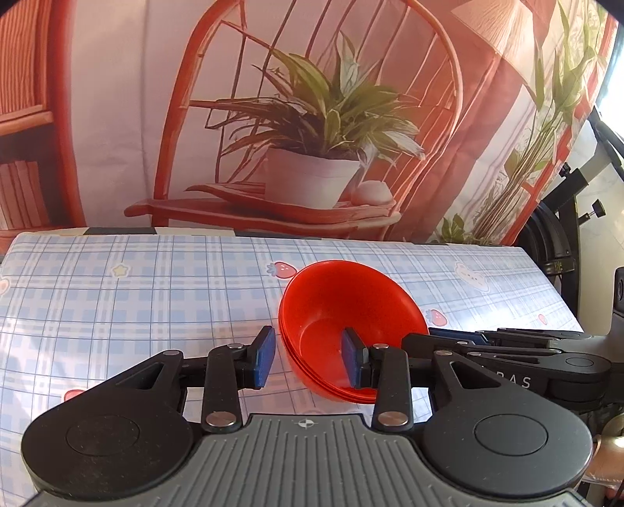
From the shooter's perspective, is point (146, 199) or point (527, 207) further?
point (527, 207)

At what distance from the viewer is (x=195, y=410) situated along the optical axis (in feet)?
0.575

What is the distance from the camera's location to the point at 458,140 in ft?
1.384

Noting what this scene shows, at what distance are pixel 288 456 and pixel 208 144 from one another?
1.128 feet

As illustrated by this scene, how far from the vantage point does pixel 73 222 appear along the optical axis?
0.992 feet

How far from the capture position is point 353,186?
17.18 inches

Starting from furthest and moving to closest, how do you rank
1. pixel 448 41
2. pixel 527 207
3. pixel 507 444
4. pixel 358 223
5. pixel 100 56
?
pixel 527 207, pixel 358 223, pixel 448 41, pixel 100 56, pixel 507 444

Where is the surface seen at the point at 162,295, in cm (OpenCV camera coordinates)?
(-12.6, 2.8, 23.3)

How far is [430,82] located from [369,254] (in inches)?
10.37

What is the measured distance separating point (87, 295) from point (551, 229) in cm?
109.7

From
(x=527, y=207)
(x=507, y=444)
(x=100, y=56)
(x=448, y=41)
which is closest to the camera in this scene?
(x=507, y=444)

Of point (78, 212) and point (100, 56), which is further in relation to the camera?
point (78, 212)

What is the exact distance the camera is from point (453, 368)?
0.273ft

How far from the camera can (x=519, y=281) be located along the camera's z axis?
17.39 inches

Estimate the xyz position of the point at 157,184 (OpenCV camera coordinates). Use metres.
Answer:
(-0.193, -0.104, 0.336)

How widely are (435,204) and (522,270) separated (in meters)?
0.233

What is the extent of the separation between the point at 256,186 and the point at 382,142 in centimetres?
19.2

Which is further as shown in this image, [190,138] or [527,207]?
[527,207]

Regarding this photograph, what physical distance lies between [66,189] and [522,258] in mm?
839

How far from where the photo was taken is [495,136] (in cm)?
42.9

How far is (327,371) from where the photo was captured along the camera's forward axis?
0.209 m

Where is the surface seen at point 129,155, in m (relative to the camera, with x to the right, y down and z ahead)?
(-0.214, -0.131, 0.290)

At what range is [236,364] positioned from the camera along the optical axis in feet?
0.311
